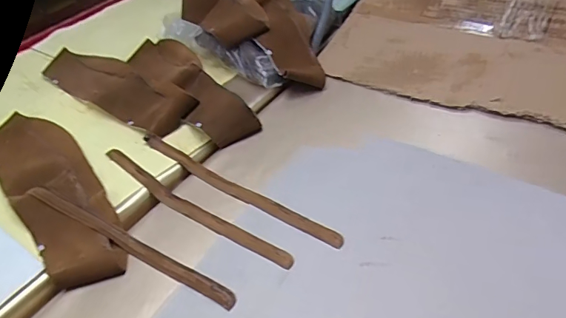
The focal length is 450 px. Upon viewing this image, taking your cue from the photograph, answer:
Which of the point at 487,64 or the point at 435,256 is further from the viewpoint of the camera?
the point at 487,64

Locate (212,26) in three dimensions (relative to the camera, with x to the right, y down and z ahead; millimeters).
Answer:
(-115, -216, 728)

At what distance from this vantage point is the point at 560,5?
0.72 metres

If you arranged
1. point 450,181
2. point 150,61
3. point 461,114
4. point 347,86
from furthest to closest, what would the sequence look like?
point 150,61 → point 347,86 → point 461,114 → point 450,181

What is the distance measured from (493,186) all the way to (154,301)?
0.40 metres

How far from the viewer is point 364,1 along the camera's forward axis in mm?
837

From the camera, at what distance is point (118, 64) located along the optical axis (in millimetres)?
780

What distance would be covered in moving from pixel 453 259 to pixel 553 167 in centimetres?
20.5

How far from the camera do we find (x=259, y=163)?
1.939 feet

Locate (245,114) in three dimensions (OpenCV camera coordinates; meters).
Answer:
(-0.052, -0.062, 0.618)

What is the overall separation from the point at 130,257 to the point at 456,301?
345mm

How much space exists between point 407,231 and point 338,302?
0.385ft

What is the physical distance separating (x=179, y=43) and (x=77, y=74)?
18.5cm

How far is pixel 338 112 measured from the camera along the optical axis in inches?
25.85

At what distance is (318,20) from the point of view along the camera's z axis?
75.2cm

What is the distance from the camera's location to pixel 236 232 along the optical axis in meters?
0.51

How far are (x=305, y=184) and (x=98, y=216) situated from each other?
0.25 metres

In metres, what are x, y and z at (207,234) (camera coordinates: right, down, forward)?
(-0.087, 0.087, 0.512)

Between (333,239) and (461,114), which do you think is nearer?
(333,239)

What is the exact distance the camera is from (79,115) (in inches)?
27.25

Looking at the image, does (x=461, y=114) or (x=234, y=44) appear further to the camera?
(x=234, y=44)

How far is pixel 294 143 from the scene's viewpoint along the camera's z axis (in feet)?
2.00

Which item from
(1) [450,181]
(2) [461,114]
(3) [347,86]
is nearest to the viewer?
(1) [450,181]
